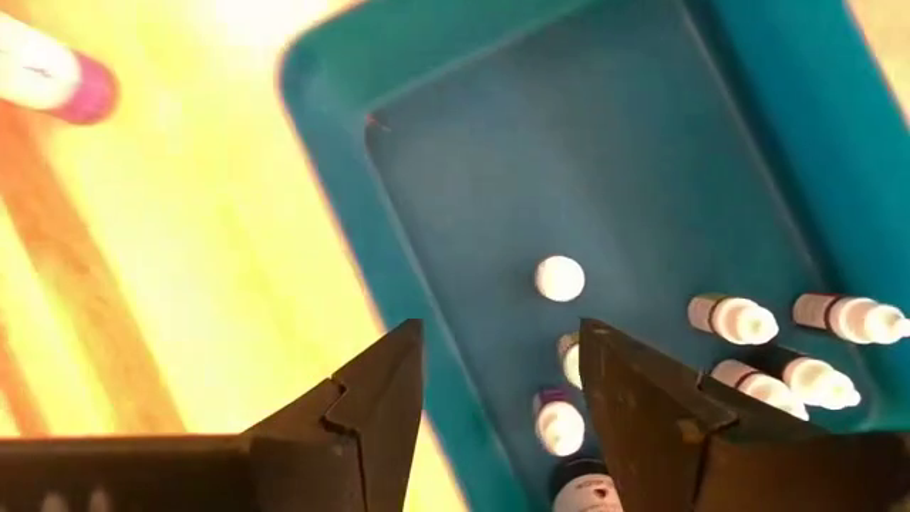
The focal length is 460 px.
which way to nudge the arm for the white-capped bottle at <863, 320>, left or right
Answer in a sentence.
From the hand's current position, the white-capped bottle at <863, 320> is to the right.
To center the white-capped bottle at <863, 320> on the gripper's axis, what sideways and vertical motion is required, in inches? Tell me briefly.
Shift 5.5 in right and 1.0 in down.
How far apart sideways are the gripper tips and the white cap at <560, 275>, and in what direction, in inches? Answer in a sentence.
Centering the tool tip on the white cap at <560, 275> calls for a sideways translation of 1.1 in right.
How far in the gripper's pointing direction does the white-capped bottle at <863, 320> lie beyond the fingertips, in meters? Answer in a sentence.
The along-axis distance from the fingertips to the white-capped bottle at <863, 320> works out to 0.056 m.
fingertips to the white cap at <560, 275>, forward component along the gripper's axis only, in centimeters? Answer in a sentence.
Measured along the approach axis, the fingertips are short of the white cap at <560, 275> by 7.2 cm.
